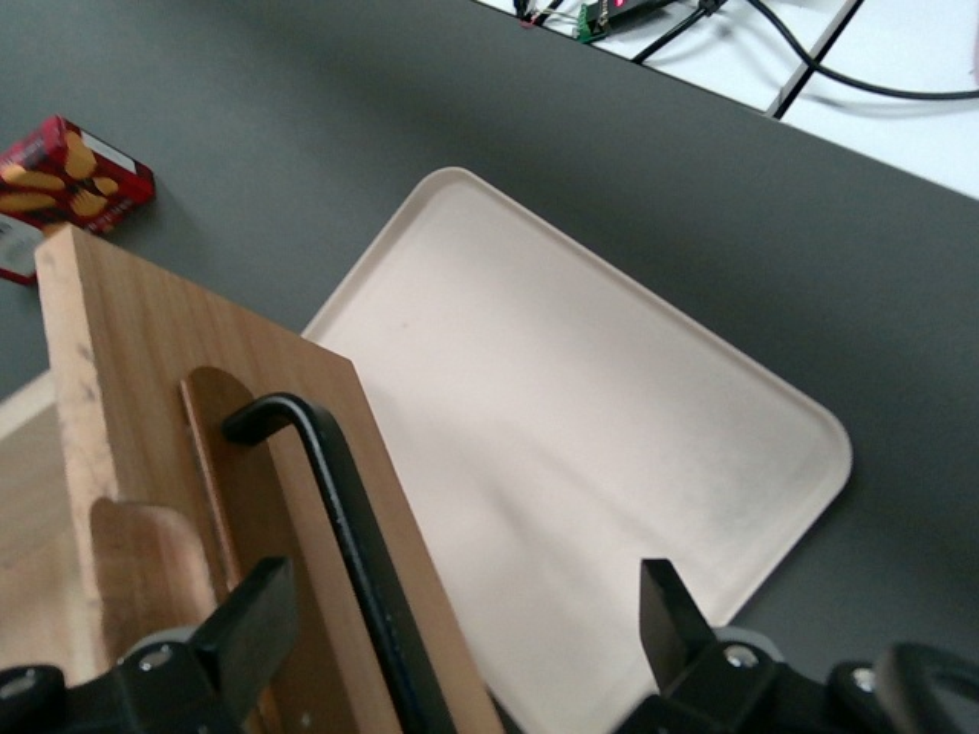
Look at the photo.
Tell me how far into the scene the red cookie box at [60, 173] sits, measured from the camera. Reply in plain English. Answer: Relative to the camera, the red cookie box at [60, 173] sits at a depth of 56.7 centimeters.
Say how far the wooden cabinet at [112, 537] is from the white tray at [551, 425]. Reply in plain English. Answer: A string stretched from the wooden cabinet at [112, 537] to the white tray at [551, 425] would measure 29.6 centimeters.
